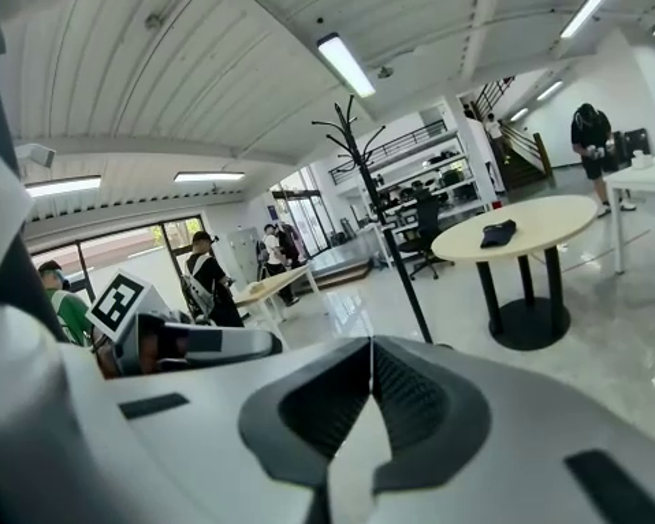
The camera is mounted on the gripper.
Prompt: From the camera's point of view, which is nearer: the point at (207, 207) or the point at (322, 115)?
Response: the point at (322, 115)

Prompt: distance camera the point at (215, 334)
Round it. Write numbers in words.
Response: sixteen centimetres

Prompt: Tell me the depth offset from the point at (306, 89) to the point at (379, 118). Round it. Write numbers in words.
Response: one hundred eight centimetres

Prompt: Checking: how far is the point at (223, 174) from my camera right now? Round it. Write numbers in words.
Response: two hundred ninety-seven centimetres

